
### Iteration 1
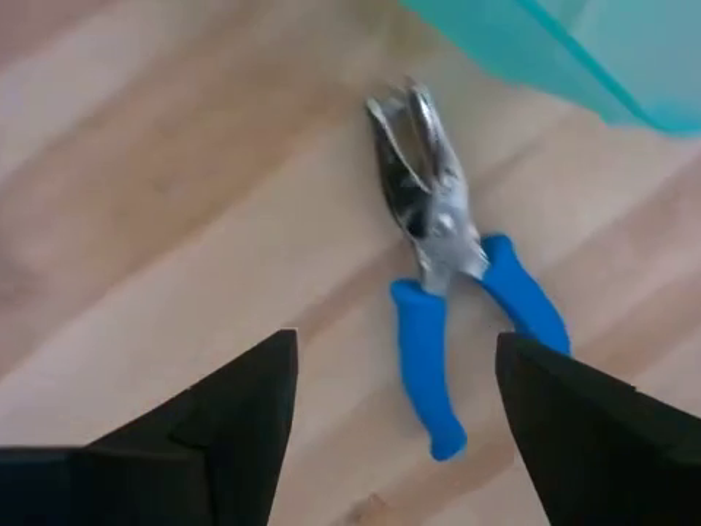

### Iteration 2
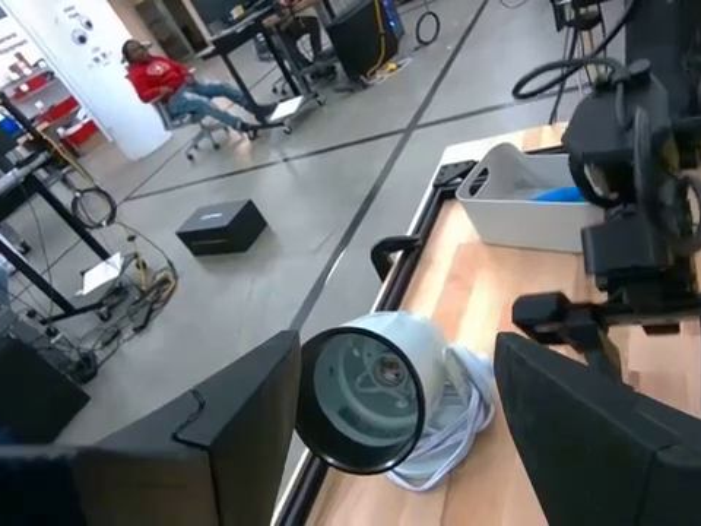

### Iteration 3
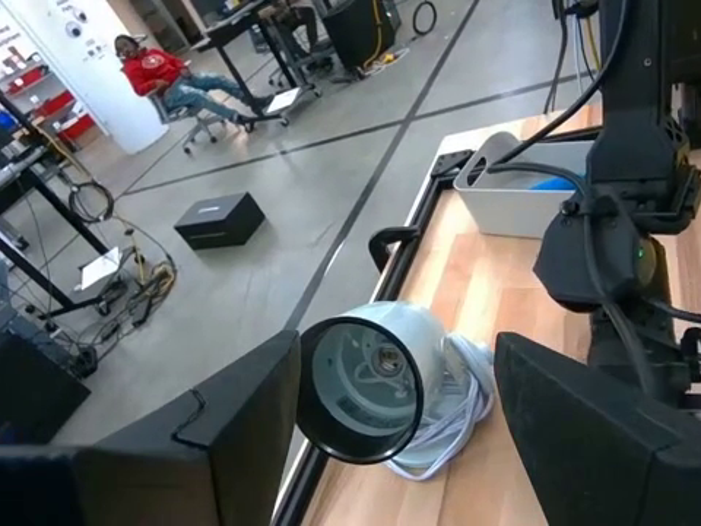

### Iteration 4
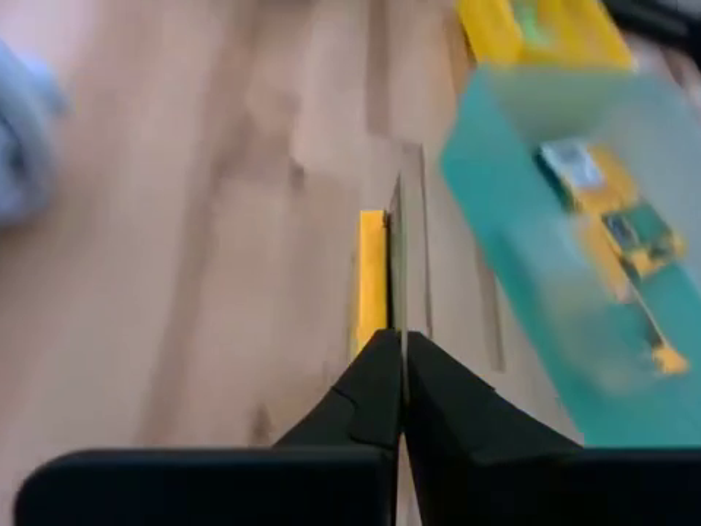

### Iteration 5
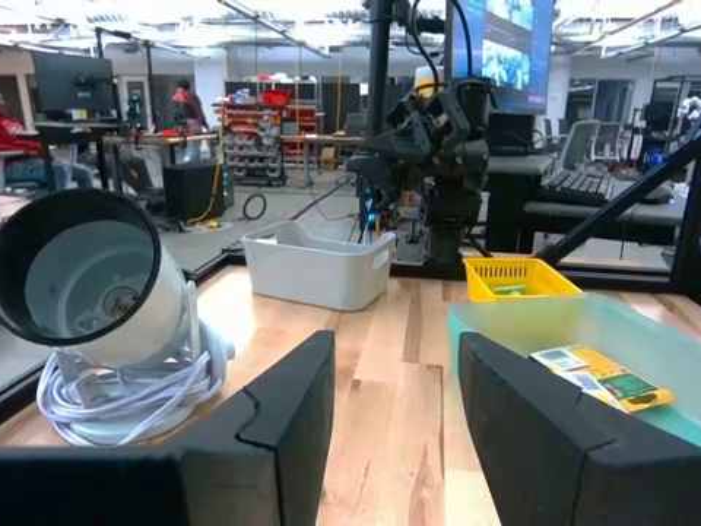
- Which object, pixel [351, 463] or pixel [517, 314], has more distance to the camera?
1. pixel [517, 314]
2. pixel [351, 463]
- 1
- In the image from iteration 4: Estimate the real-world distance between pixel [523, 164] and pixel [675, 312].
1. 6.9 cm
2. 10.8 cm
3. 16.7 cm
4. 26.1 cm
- 3
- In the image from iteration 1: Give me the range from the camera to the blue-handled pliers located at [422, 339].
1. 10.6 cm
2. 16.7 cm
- 2
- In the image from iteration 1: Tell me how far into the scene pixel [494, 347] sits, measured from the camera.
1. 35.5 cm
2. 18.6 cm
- 2
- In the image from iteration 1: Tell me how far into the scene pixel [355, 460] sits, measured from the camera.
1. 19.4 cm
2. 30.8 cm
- 1
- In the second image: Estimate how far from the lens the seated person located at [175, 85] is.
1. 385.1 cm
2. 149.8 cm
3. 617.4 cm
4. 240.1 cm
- 1
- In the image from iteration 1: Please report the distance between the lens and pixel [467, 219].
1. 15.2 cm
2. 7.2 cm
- 1
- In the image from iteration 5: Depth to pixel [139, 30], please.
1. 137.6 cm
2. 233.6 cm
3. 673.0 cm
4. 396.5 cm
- 4
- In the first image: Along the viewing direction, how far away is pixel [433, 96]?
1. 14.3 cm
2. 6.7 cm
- 1
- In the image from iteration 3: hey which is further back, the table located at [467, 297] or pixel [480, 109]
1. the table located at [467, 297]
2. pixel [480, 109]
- 2
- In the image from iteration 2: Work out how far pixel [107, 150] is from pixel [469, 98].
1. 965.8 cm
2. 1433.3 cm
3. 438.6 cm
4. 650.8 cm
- 3
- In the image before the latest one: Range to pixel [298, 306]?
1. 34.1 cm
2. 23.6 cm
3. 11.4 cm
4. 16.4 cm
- 2
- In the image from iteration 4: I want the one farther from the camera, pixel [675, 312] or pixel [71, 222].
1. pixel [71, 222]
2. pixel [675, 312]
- 2
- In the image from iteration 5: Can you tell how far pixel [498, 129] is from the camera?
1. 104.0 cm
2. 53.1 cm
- 1
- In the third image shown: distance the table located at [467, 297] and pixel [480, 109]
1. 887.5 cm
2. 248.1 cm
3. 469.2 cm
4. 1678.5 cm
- 2
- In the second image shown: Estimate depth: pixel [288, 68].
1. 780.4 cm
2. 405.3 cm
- 2
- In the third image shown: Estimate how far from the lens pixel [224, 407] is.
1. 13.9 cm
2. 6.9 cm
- 2
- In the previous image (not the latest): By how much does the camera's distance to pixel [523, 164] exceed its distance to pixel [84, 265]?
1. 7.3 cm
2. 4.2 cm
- 2
